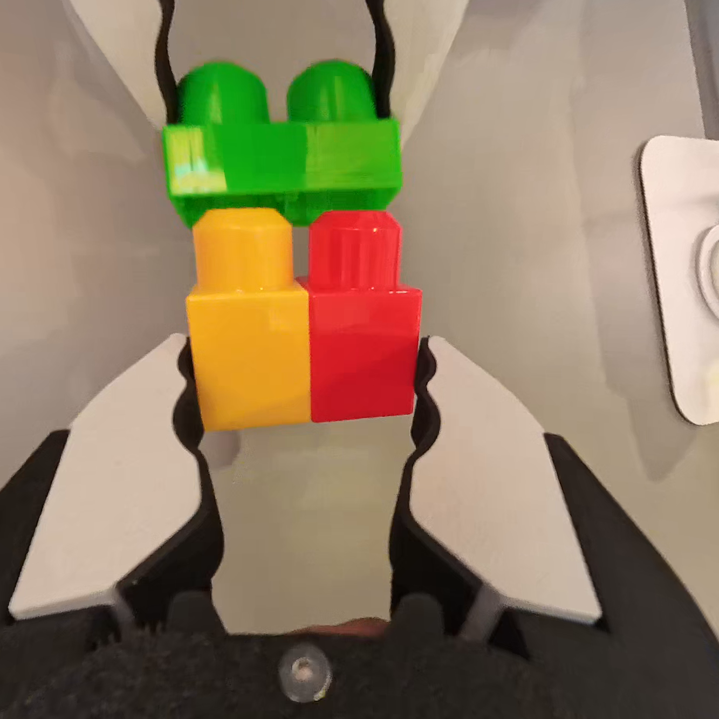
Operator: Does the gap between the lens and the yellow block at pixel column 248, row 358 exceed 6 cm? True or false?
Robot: True
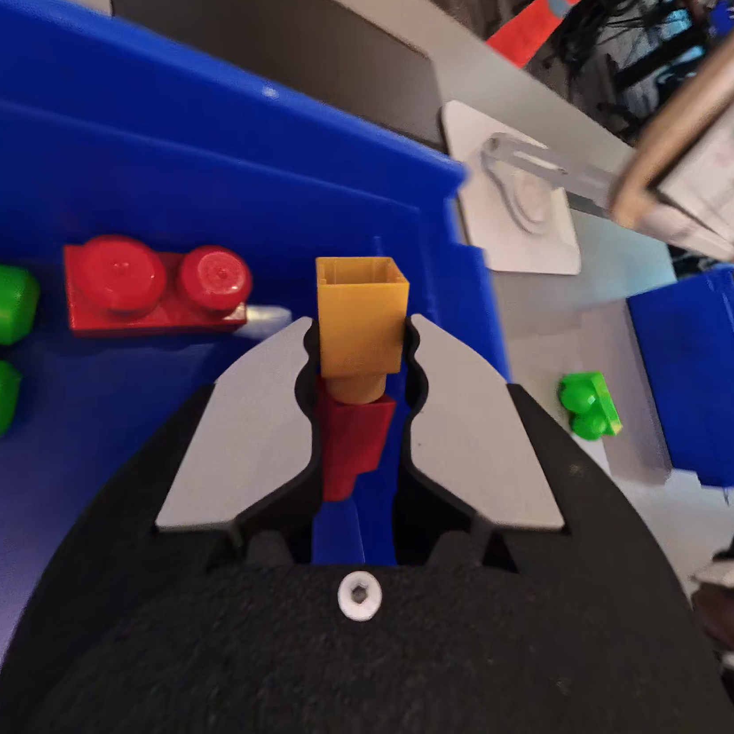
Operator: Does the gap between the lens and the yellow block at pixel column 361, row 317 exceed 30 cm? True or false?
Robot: False
